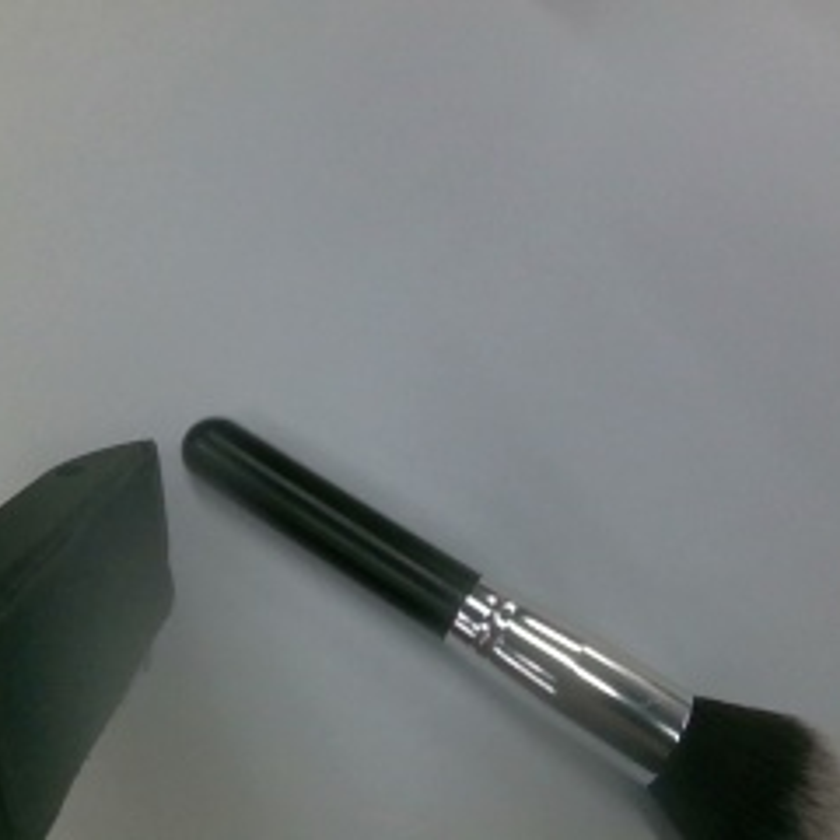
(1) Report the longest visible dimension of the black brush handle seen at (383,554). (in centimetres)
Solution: roughly 7.6 centimetres
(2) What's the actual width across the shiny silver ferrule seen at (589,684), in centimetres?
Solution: roughly 1.6 centimetres
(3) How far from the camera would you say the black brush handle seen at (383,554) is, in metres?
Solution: roughly 0.169 metres
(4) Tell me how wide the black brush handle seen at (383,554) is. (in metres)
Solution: roughly 0.015 metres
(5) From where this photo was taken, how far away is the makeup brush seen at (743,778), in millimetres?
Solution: roughly 143 millimetres
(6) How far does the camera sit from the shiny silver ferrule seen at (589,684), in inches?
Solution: roughly 6.2 inches
